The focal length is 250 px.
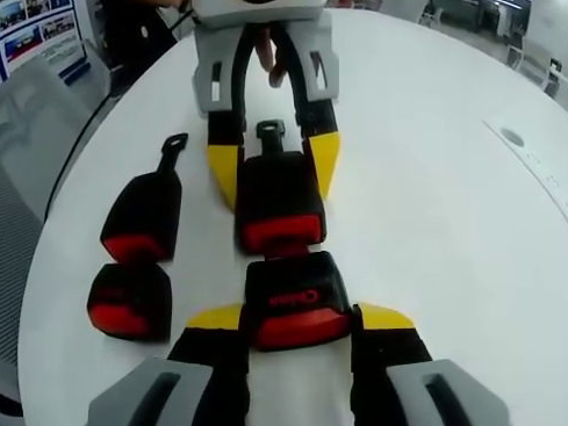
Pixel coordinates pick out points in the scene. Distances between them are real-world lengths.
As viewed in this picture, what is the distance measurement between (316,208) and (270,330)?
68 millimetres

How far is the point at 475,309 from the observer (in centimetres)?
11.0

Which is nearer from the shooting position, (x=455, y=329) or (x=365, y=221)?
(x=455, y=329)

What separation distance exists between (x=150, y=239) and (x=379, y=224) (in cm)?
14.8

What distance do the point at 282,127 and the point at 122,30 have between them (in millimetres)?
1186

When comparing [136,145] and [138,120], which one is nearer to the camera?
[136,145]

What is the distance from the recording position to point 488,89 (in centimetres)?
32.2

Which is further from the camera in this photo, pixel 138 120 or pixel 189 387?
pixel 138 120

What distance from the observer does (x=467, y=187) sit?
17.2cm

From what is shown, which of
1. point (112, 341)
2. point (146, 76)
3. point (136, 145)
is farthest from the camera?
point (146, 76)

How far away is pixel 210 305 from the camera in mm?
131

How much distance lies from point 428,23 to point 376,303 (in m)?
5.322

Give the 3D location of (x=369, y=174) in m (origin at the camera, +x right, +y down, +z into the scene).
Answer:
(0.070, -0.031, 0.190)

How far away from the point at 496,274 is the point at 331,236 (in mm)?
126

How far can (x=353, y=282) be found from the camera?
13.5 centimetres

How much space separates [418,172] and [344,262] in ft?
0.366

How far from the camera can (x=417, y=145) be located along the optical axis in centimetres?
21.1

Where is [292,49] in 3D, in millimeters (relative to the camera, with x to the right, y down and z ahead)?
(4, -102, 129)

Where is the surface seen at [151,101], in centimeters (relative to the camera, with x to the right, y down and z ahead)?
(-22.7, -18.7, 34.4)

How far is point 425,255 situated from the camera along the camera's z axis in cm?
13.9

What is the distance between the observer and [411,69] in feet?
1.165

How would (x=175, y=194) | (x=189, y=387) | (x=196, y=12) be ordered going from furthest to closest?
(x=175, y=194) → (x=196, y=12) → (x=189, y=387)

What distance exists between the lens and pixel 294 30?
0.121 meters
